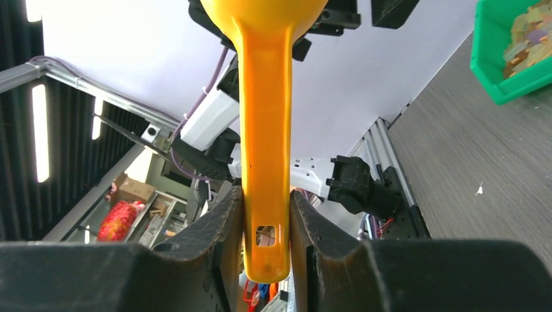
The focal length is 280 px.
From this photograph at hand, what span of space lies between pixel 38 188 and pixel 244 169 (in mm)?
4146

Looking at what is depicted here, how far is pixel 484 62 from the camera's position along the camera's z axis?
0.395m

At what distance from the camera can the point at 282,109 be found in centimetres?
11.8

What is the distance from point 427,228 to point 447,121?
202 mm

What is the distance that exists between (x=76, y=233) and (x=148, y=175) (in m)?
1.214

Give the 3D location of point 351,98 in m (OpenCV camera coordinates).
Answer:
(0.212, -0.165, 0.759)

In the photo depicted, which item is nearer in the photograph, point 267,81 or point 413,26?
point 267,81

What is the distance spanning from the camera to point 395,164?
611 millimetres

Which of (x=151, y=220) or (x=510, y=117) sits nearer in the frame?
(x=510, y=117)

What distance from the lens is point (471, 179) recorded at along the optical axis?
41.2 centimetres

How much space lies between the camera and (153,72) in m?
0.751

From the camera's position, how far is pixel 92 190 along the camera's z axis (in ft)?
12.948

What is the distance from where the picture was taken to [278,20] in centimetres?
10.9

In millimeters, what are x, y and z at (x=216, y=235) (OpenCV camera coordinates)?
(-16, 22, 82)

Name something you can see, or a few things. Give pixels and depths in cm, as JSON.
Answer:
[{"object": "green bin", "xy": [514, 45], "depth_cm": 39.7}]

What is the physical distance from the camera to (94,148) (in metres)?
3.757

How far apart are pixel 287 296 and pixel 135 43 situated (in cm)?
82.2

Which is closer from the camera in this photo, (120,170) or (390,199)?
(390,199)
